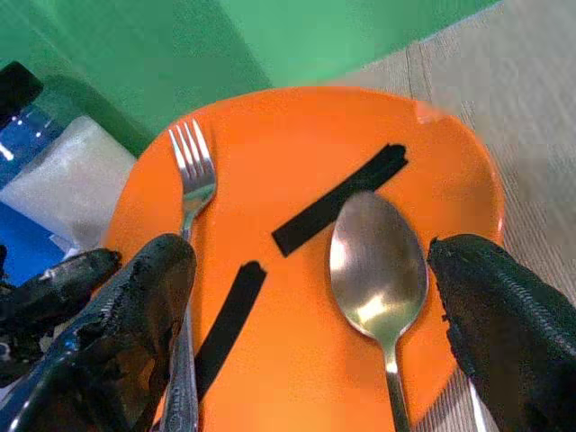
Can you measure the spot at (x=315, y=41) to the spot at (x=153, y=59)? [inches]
5.8 in
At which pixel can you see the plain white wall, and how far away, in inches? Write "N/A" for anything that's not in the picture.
N/A
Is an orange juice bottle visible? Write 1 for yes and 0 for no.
0
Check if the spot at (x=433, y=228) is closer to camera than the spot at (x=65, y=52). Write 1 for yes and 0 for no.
1
